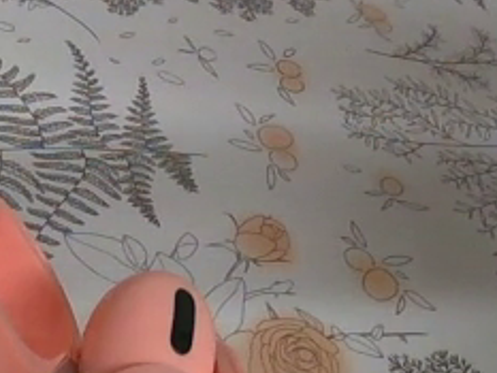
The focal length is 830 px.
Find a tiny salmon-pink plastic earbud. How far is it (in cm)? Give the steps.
Location: (146, 359)
Edge pixels: (79, 353), (214, 353)
Size in the image = 214 − 79 = 135 px
Real size ≈ 1.5 cm
Distance = focal length × real size ÷ size in the image = 830 × 1.5 ÷ 135 = 9.2 cm
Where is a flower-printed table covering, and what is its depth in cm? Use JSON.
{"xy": [431, 71], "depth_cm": 33.0}
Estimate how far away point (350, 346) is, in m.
0.24
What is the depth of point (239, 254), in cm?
24.8
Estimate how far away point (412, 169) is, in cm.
29.2
